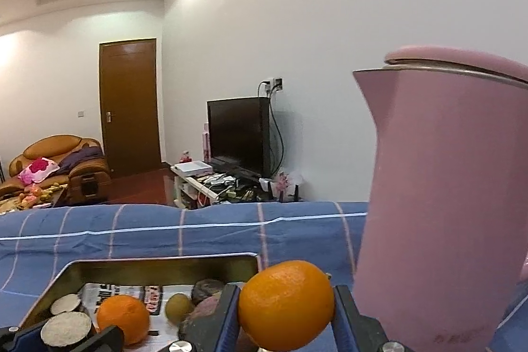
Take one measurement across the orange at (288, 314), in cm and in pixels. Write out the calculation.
Actual span: about 3.4 cm
Edges: (276, 264), (297, 349)
Apparent span = sqrt((297 - 276)^2 + (349 - 264)^2) = 88 px
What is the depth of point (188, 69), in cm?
273.9
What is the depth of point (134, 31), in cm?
326.7
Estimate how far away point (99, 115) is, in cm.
339.3
